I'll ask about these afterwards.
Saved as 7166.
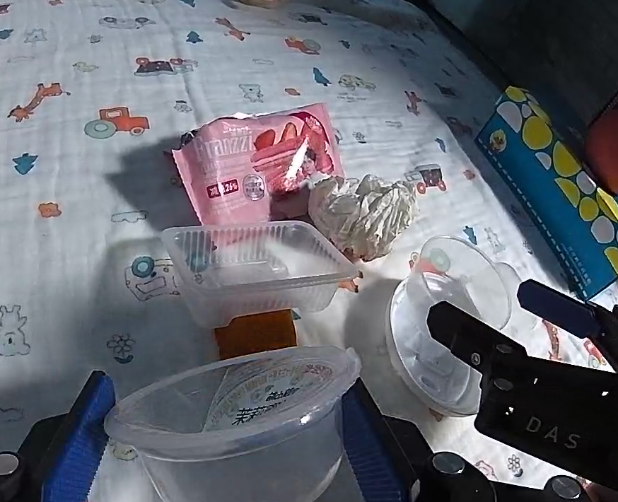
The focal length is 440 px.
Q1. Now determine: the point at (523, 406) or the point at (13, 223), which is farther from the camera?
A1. the point at (13, 223)

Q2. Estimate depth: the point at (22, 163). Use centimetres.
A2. 21.9 cm

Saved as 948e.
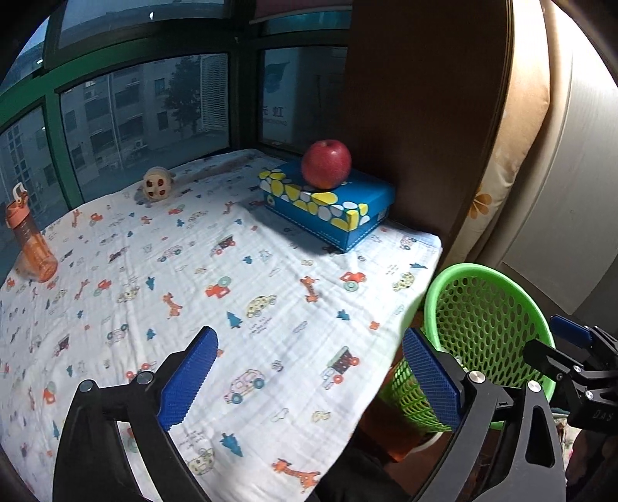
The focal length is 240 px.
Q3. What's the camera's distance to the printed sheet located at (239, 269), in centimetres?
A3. 36.9 cm

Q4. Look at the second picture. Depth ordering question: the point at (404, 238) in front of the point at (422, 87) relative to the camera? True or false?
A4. false

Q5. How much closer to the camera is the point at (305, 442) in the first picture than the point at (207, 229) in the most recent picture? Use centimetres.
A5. 34.2 cm

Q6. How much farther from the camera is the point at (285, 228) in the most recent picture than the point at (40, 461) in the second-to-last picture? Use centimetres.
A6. 38.5 cm

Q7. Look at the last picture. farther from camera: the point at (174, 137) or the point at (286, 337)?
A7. the point at (174, 137)

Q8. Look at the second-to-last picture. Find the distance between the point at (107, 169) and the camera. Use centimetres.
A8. 24.2 cm

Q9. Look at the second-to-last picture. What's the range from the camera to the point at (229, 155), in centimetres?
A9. 23.9 cm

